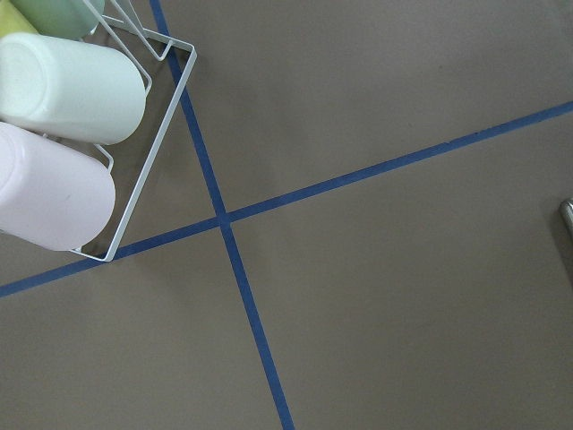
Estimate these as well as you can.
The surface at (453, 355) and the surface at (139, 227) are 314 mm apart.
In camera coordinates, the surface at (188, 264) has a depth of 389 mm.
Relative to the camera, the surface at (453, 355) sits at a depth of 380 mm.
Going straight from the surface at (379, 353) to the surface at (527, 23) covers 373 mm.
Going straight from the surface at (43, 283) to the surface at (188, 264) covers 134 mm.
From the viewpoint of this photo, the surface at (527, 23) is 435 mm away.
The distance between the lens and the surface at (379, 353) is 379 mm.
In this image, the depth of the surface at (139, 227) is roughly 393 mm.
